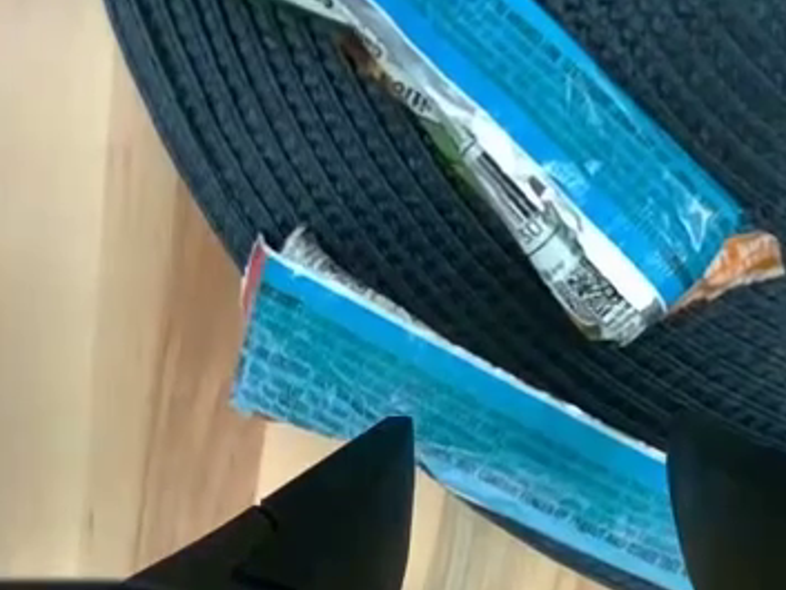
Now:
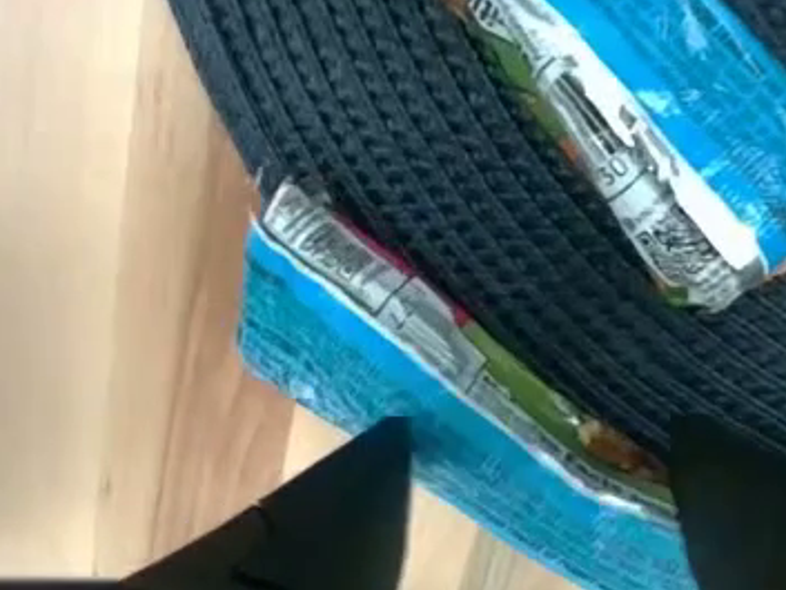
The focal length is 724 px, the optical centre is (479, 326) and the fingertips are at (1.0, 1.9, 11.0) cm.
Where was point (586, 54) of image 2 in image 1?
[501, 136]
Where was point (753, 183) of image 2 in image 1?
[649, 237]
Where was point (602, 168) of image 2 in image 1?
[520, 229]
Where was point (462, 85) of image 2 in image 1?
[401, 151]
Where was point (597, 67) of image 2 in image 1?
[511, 147]
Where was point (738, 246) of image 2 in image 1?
[638, 290]
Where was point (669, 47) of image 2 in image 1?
[571, 127]
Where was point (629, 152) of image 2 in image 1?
[541, 216]
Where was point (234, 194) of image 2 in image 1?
[200, 251]
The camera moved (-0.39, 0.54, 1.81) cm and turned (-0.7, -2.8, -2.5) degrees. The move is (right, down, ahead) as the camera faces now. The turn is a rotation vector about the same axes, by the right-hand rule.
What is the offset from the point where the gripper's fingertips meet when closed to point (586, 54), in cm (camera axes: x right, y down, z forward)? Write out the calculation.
In image 1: (501, 136)
Lens distortion: small
Without the rotation = (501, 136) rotated by (0.7, 2.8, 2.5) degrees = (545, 128)
Shift in y = 128 - 54 = 74 px
Pixels from centre = 128 - 326 = -198 px
Depth = (focal length * move down - pixels from centre * move ahead) / shift = (724 * 0.54 - (-198) * 1.81) / 74 = (390.96 - (-358.38)) / 74 = 749.34 / 74 = 10.1 cm
Right of the camera = (x - centre x) * depth / focal length = (586 - 479) * 10.1 / 724 = 1.5 cm
Down from the camera = (y - centre y) * depth / focal length = (54 - 326) * 10.1 / 724 = -3.8 cm
Offset = (right, down, depth) - fingertips = (1.5, -3.8, 10.1) - (1.0, 1.9, 11.0) = (0.5, -5.7, -0.9) cm
Between the fingers? no
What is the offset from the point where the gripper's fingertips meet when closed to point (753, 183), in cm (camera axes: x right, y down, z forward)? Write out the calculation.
In image 1: (649, 237)
Lens distortion: small
Without the rotation = (649, 237) rotated by (0.7, 2.8, 2.5) degrees = (691, 235)
Shift in x = 691 - 753 = -62 px
Pixels from centre = 691 - 479 = 212 px
Depth = (focal length * move right - pixels from centre * move ahead) / shift = (724 * (-0.39) - 212 * 1.81) / (-62) = (-282.36 - 383.72) / (-62) = -666.08 / (-62) = 10.7 cm
Right of the camera = (x - centre x) * depth / focal length = (753 - 479) * 10.7 / 724 = 4.0 cm
Down from the camera = (y - centre y) * depth / focal length = (183 - 326) * 10.7 / 724 = -2.1 cm
Offset = (right, down, depth) - fingertips = (4.0, -2.1, 10.7) - (1.0, 1.9, 11.0) = (3.0, -4.0, -0.3) cm
Between the fingers? no
